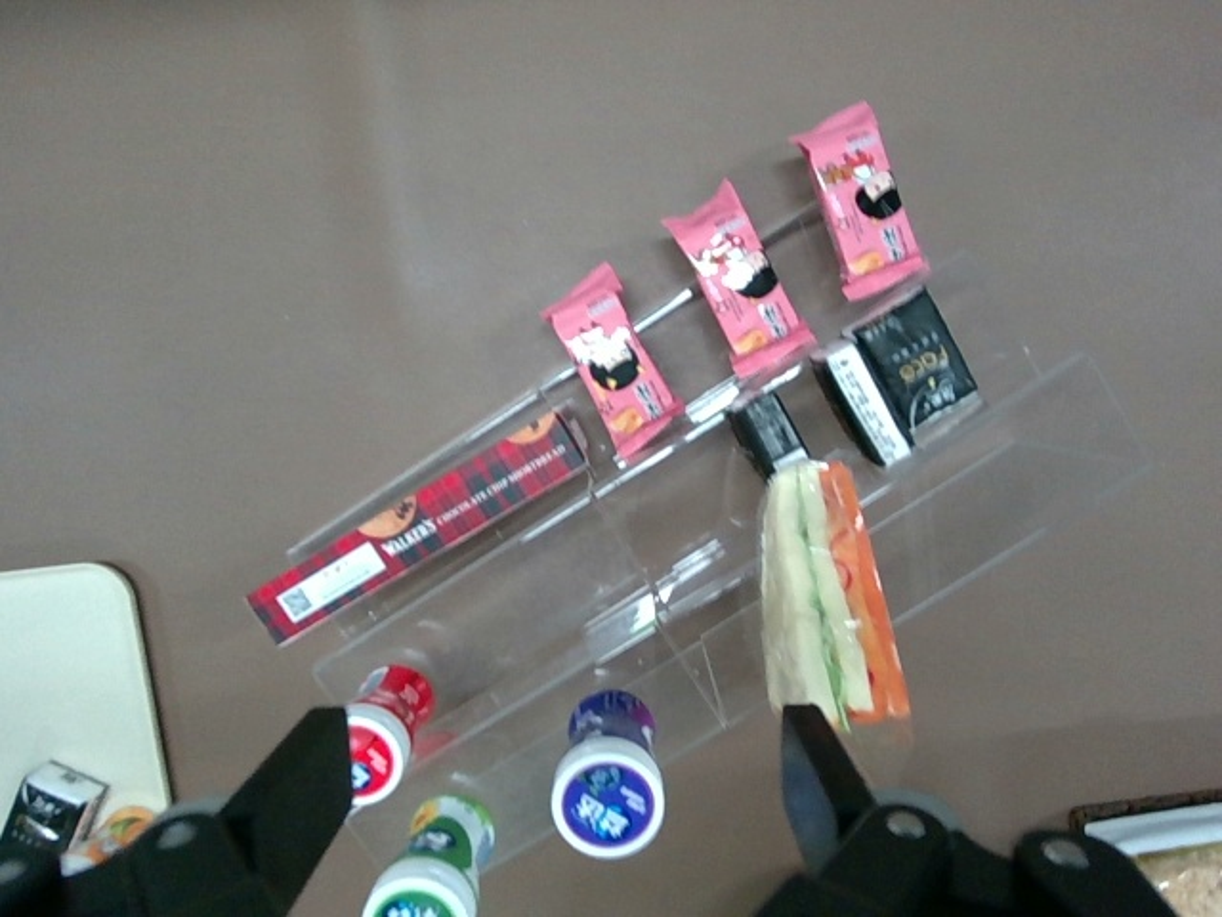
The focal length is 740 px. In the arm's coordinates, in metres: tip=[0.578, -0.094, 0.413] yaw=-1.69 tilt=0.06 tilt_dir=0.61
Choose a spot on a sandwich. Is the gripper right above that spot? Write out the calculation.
Sandwich: pixel (837, 595)
Going straight down, the gripper lands at: (631, 483)
Offset right in the picture ≈ 0.107 m
Offset up in the picture ≈ -0.033 m
Picture right, in the arm's axes = (cos(yaw), sin(yaw)) = (cos(-1.69), sin(-1.69)) = (-0.119, -0.993)
Picture up, in the arm's axes = (-sin(yaw), cos(yaw)) = (0.993, -0.119)
Move = offset right × picture right + offset up × picture up = 0.107 × (-0.119, -0.993) + (-0.033) × (0.993, -0.119) = (-0.046, -0.102) m
New position = tip + move = (0.578, -0.094) + (-0.046, -0.102) = (0.532, -0.196) m
Distance to move = √((-0.046)² + (-0.102)²) = 0.112 m
Lined up (within 0.02 m)? 0.112 ≥ 0.02, so no
